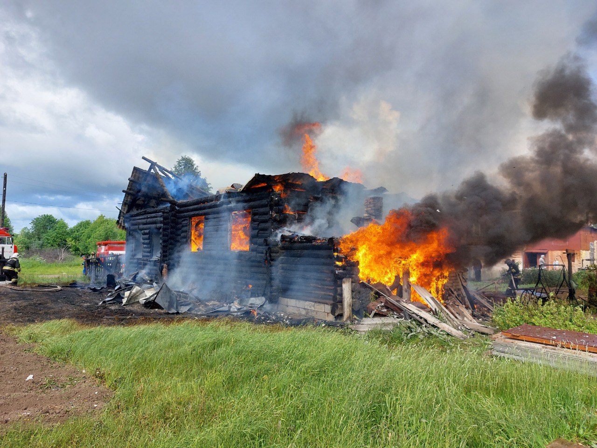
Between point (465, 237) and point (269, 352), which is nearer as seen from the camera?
point (269, 352)

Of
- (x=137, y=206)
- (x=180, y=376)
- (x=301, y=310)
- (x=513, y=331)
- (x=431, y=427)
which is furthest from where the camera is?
(x=137, y=206)

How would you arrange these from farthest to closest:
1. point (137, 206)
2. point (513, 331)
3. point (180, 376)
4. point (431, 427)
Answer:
point (137, 206) > point (513, 331) > point (180, 376) > point (431, 427)

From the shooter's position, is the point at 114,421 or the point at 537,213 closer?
the point at 114,421

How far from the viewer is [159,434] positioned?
9.98 ft

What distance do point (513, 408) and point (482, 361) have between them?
1.68 m

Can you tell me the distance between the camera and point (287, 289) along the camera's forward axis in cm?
1134

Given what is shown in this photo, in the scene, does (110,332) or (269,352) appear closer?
(269,352)

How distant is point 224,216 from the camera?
1455cm

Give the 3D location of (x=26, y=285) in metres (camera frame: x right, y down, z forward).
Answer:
(-13.70, 3.11, 16.83)

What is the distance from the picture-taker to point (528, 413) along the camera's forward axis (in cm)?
335

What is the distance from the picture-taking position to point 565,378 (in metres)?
4.11

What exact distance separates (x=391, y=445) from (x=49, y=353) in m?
5.89

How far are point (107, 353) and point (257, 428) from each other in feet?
11.7

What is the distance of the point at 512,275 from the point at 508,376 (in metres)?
12.2

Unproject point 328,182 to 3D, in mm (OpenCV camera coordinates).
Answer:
(1206, -1680, 13609)

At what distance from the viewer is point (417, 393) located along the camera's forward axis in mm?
3479

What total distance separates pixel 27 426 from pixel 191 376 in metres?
1.70

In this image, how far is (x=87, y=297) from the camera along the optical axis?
13.8 m

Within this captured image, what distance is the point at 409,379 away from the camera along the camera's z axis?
4004 mm

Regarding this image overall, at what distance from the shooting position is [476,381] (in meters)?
4.10

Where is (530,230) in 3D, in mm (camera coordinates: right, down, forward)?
(8214, 239, 11836)

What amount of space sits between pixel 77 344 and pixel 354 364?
193 inches
